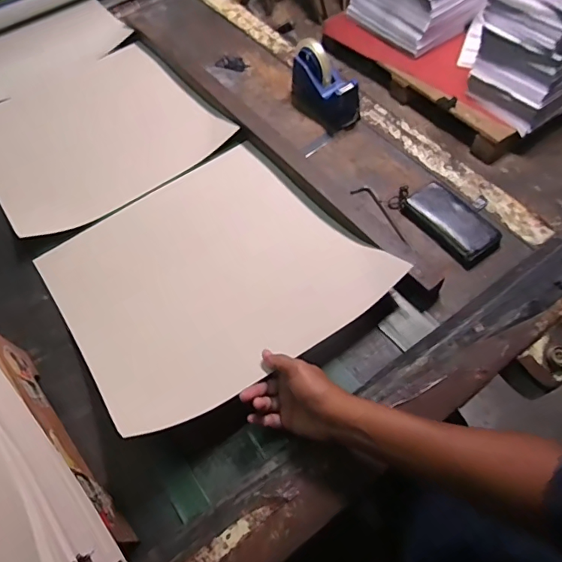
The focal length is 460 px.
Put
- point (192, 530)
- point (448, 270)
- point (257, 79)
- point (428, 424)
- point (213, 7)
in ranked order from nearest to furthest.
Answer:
point (428, 424) → point (192, 530) → point (448, 270) → point (257, 79) → point (213, 7)

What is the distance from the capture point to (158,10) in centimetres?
128.1

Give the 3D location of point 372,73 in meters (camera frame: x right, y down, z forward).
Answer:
(0.465, -1.058, 2.356)

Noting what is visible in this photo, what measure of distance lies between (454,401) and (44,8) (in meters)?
1.370

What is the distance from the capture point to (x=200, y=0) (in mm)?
1252

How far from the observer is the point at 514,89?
1836 mm

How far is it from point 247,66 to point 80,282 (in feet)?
2.074

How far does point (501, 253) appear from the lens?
0.742 metres

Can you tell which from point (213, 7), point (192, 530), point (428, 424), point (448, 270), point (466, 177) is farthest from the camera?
point (213, 7)

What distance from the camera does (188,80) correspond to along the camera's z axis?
3.298 feet

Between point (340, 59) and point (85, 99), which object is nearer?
point (85, 99)

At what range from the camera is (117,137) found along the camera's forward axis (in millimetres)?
974

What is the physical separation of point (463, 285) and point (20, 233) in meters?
0.750

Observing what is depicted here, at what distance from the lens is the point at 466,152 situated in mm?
2079

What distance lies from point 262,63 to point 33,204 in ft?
1.937

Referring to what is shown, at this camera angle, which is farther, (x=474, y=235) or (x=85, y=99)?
(x=85, y=99)

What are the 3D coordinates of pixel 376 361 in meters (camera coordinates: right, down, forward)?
(0.137, 0.115, 0.661)

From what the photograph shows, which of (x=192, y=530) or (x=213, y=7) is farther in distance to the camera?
(x=213, y=7)

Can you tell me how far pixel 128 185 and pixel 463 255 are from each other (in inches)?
24.33

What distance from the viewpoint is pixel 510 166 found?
1963 mm

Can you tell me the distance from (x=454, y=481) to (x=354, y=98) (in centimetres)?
71.1

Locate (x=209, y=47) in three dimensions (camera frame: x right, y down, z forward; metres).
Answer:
(-0.173, -0.569, 1.128)

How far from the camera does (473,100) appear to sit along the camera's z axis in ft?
6.537
